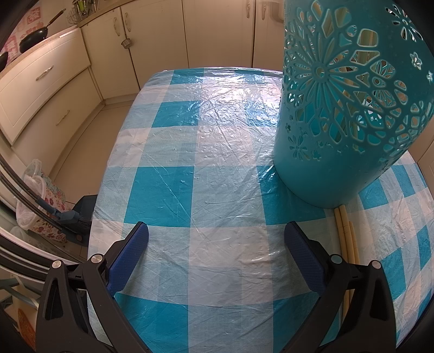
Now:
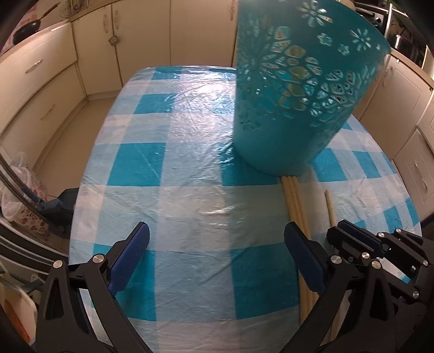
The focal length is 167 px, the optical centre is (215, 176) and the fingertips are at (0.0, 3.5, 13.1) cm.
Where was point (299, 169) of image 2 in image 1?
[349, 198]
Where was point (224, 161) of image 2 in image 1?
[267, 192]
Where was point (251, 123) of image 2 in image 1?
[307, 152]
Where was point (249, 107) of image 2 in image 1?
[305, 131]
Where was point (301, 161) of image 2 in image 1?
[354, 193]
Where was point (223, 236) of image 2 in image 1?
[266, 287]
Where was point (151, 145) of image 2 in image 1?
[175, 169]
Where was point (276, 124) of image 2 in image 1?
[341, 158]
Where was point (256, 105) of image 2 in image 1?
[317, 131]
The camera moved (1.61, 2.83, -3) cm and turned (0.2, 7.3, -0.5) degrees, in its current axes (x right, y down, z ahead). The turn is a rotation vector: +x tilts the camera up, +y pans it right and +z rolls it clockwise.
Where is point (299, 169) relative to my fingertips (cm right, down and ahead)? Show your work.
Same point in image 1: (349, 198)
Lens distortion: too large to triangulate
Depth by eye ≈ 15.2 cm
Right of the camera ≈ 8.4 cm
Down from the camera ≈ -0.7 cm
From the fingertips = (right, down, depth) - fingertips = (8.4, -0.7, 15.2) - (0.0, 3.5, 13.1) = (8.4, -4.2, 2.1) cm
Would the fingertips close on that exact spot? no
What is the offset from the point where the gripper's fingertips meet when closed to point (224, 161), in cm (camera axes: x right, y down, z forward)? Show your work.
Same point in image 1: (267, 192)
Lens distortion: small
With the camera's turn undone = (267, 192) rotated by (-0.2, -7.3, 0.5) degrees = (244, 192)
Parallax in y = 192 - 161 = 31 px
Pixels from centre = 192 - 176 = 16 px
Depth = (focal length * move down - pixels from centre * move ahead) / parallax = (167 * 2.83 - 16 * (-3)) / 31 = (472.61 - (-48)) / 31 = 520.61 / 31 = 16.8 cm
Right of the camera = (x - centre x) * depth / focal length = (224 - 215) * 16.8 / 167 = 0.9 cm
Down from the camera = (y - centre y) * depth / focal length = (161 - 176) * 16.8 / 167 = -1.5 cm
From the fingertips = (right, down, depth) - fingertips = (0.9, -1.5, 16.8) - (0.0, 3.5, 13.1) = (0.9, -5.0, 3.7) cm
Would the fingertips close on that exact spot? no
